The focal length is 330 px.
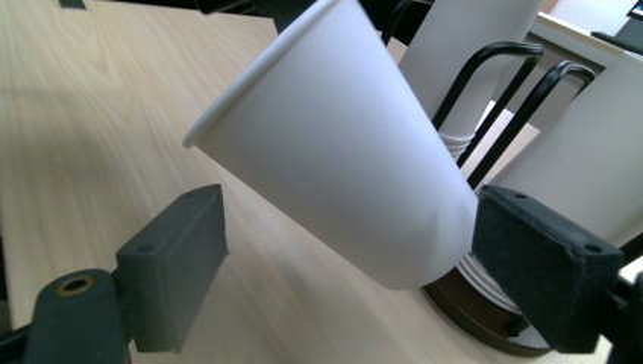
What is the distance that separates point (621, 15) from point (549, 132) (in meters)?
4.38

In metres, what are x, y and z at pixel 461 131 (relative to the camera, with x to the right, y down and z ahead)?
(0.090, -0.033, 0.208)

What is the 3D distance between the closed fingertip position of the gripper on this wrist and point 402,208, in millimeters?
26

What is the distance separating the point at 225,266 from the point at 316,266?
0.05 m

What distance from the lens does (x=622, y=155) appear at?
136mm

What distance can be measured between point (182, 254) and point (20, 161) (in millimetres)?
172

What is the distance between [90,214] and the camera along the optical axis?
0.551ft

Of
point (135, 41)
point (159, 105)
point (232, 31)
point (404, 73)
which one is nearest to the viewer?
point (404, 73)

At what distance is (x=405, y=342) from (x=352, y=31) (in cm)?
15.1

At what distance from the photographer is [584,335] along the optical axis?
6.4cm

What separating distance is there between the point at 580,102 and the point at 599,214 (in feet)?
0.17

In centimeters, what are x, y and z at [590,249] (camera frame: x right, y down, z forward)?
(5.2, 1.3, 6.3)

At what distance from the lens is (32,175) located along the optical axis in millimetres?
175

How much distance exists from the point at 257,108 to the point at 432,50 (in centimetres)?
16.4

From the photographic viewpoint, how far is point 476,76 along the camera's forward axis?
0.19m

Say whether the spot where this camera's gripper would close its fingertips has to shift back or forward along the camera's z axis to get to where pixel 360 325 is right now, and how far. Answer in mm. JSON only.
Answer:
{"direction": "forward", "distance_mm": 53}

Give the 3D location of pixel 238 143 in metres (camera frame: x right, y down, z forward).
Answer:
(-0.022, -0.011, 0.091)

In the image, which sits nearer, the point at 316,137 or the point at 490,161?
the point at 316,137

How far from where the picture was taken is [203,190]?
96mm

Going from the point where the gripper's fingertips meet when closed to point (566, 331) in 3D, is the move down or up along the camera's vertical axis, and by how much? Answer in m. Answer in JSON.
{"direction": "down", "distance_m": 0.021}

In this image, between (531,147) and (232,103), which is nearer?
(232,103)

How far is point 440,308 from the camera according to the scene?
0.19m

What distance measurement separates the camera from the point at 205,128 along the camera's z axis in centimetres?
8.9

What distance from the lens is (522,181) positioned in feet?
0.55

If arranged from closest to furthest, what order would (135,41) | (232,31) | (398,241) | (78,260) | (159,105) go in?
(398,241) < (78,260) < (159,105) < (135,41) < (232,31)

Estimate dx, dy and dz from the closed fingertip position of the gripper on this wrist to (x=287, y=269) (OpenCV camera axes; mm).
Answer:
(-27, 38, 65)
